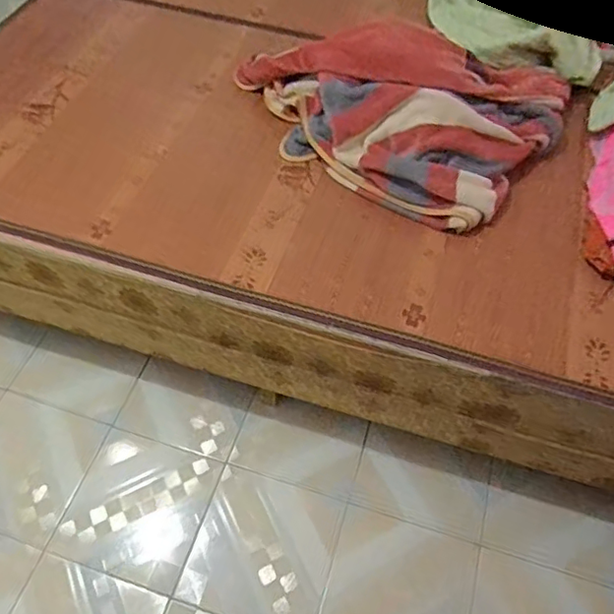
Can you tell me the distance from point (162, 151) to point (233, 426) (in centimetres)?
68.0

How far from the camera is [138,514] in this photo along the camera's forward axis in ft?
4.250

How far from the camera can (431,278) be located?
3.592 feet

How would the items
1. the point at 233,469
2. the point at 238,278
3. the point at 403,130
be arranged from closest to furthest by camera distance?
the point at 238,278 < the point at 403,130 < the point at 233,469

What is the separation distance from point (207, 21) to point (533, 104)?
89.1cm

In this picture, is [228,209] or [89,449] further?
[89,449]

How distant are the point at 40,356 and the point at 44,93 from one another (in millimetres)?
666

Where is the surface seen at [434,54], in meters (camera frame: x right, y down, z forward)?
(0.293, -0.580, 1.302)

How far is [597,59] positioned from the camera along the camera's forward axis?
58.41 inches

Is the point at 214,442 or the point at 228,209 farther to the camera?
the point at 214,442

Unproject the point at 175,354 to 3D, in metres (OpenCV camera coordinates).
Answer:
(-0.311, 0.113, 1.342)

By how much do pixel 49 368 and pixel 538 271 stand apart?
1203 millimetres

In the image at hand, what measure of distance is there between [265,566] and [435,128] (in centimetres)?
99.7

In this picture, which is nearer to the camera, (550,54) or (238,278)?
(238,278)

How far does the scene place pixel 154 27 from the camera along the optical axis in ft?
5.224

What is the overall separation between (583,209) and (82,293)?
42.64 inches

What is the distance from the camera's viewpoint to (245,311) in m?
1.079

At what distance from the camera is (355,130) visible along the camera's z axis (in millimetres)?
1264

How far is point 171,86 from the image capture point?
1466 millimetres

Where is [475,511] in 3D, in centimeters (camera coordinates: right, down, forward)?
(38.2, 46.2, 128.1)

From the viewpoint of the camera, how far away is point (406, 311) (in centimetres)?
105.0

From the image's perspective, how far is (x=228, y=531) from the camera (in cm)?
126.9

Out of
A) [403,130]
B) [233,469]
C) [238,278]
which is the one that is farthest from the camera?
[233,469]
